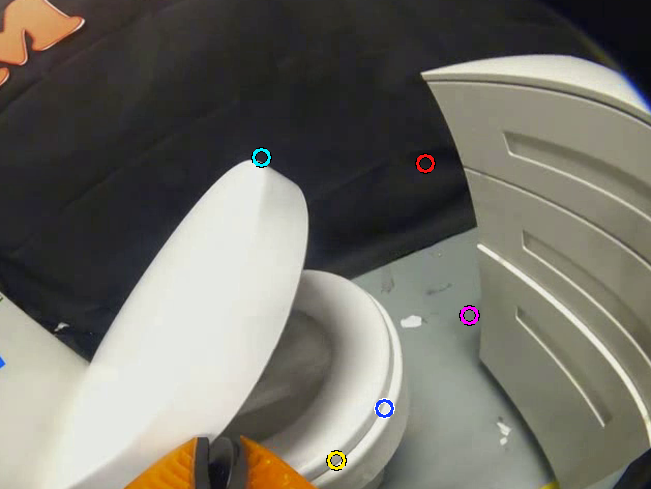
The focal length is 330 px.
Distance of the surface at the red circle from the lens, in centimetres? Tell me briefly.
Roughly 117.7 centimetres.
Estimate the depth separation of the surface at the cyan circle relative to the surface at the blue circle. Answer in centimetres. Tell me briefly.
Roughly 73.5 centimetres farther from the camera.
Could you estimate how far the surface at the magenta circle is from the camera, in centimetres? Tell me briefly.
Close to 89.8 centimetres.
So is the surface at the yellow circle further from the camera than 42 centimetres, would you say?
no
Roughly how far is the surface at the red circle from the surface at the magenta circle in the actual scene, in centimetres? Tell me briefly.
I'd say 62.6 centimetres.
